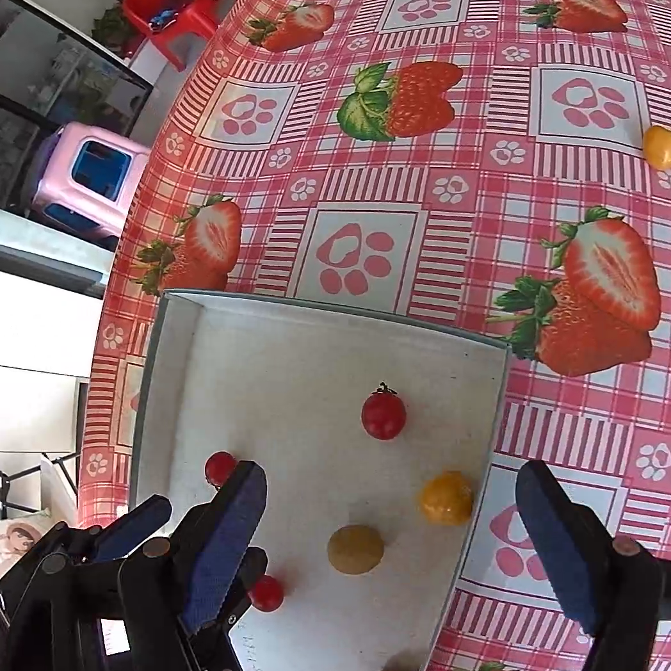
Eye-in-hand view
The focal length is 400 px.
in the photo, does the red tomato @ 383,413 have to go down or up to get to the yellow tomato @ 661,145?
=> up
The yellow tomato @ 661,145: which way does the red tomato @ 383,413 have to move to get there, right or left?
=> right
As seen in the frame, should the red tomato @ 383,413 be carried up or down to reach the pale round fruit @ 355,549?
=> down
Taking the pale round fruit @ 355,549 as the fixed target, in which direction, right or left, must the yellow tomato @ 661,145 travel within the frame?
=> left
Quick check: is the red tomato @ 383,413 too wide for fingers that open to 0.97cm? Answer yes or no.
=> yes
